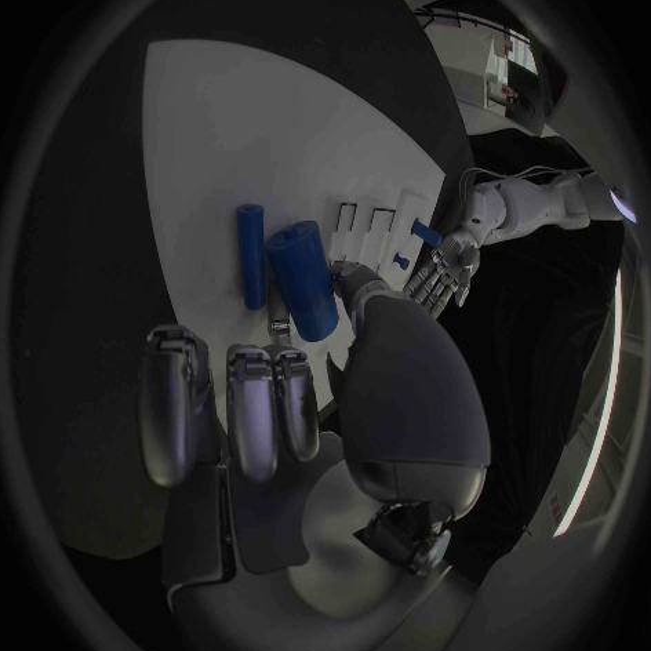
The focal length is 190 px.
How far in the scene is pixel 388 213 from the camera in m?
0.154

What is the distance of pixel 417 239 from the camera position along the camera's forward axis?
273 millimetres

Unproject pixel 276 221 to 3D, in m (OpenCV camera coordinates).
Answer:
(-0.030, -0.052, 0.106)

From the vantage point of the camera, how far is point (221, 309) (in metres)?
0.108

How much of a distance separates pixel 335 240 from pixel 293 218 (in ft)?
0.133

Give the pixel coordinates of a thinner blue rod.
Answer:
[251, 253]

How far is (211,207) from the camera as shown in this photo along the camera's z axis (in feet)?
0.246

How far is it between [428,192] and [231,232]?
0.283 m

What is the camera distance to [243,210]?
8.2 centimetres

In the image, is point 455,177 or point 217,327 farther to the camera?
point 455,177

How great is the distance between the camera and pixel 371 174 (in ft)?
0.463

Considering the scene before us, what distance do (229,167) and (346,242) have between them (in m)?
0.100

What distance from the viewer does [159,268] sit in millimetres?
70

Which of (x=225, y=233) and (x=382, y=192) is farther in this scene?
(x=382, y=192)

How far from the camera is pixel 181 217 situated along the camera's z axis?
66 mm

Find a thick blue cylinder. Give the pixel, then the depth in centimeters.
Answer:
[304,279], 10.6 centimeters

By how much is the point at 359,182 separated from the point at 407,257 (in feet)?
0.586

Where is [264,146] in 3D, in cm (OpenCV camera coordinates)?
(-3.2, -7.5, 7.7)

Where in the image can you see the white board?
[229, 120]
